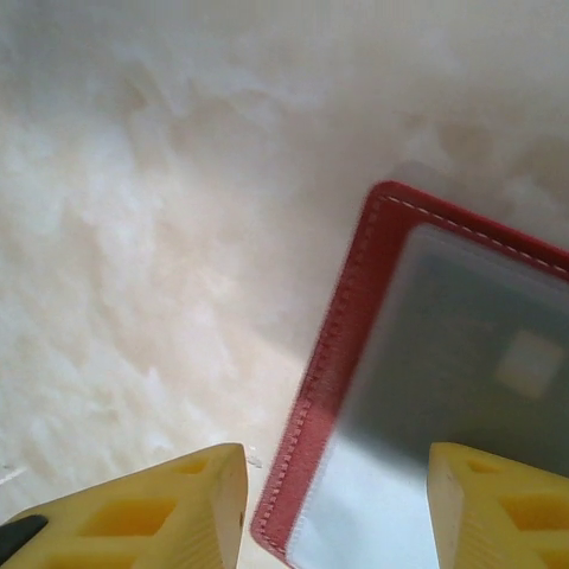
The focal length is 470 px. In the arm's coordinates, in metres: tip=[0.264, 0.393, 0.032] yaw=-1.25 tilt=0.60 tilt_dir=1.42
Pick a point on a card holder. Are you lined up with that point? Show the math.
Card holder: at (512, 379)
Where the gripper would land, going straight down: (378, 427)
Offset right in the image ≈ 0.029 m
Offset up in the image ≈ 0.018 m
Image right, in the arm's axes = (cos(yaw), sin(yaw)) = (cos(-1.25), sin(-1.25)) = (0.315, -0.949)
Image up, in the arm's axes = (-sin(yaw), cos(yaw)) = (0.949, 0.315)
Move = offset right * image right + offset up * image up = 0.029 * (0.315, -0.949) + 0.018 * (0.949, 0.315) = (0.026, -0.022) m
Goal = tip + move = (0.264, 0.393) + (0.026, -0.022) = (0.290, 0.371) m
Length of the move = sqrt(0.026^2 + (-0.022)^2) = 0.034 m
Lined up (within 0.02 m)? 0.034 >= 0.02, so no
